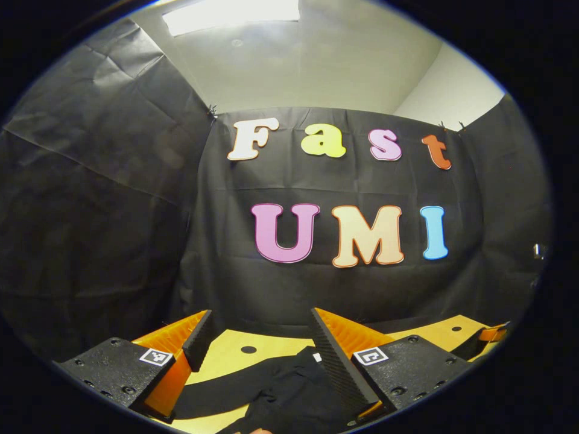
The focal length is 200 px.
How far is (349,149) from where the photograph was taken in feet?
2.90

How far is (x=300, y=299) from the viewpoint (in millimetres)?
745

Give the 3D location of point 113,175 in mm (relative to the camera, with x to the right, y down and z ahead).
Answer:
(-511, -147, 371)

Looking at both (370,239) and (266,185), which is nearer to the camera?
(370,239)

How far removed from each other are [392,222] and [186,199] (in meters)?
0.97

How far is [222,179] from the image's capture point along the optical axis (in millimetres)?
934

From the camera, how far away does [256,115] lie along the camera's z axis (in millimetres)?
1016

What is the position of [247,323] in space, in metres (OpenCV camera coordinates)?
(-0.179, 0.569, 0.753)

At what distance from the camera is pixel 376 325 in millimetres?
701

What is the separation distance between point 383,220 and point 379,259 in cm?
19.3

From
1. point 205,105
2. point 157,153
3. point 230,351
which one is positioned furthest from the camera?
point 205,105

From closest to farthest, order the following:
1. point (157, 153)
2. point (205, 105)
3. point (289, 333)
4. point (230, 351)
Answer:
point (230, 351)
point (157, 153)
point (289, 333)
point (205, 105)

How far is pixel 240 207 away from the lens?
87.6cm

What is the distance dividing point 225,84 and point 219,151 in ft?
5.04

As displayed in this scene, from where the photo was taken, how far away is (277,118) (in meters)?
0.99

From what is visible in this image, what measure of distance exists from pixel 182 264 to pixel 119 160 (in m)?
0.61

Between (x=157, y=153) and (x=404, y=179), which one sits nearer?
(x=157, y=153)

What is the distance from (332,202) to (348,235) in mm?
177

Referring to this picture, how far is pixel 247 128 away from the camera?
992mm

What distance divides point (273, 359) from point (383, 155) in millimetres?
1091

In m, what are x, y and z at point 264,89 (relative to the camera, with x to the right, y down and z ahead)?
(-0.227, -1.709, 1.767)

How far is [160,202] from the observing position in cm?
62.3

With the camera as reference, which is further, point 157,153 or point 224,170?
point 224,170
